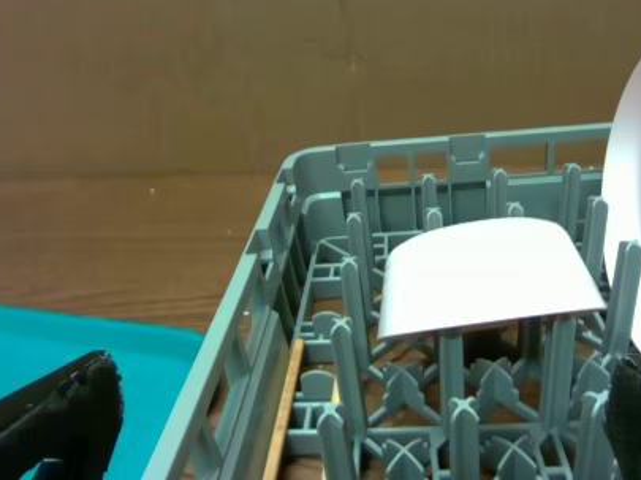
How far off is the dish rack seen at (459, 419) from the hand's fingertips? 4.7 inches
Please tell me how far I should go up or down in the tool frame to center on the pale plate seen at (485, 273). down by 2.5 inches
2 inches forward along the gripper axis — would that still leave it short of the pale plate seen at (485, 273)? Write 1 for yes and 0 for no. 1
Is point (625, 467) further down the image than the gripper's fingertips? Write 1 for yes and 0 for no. 1
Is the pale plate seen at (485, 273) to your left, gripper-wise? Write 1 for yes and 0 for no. 0
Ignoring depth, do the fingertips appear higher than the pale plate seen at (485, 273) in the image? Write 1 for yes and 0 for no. 0
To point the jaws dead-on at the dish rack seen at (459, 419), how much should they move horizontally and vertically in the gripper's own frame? right by 1.4 inches; down by 3.5 inches
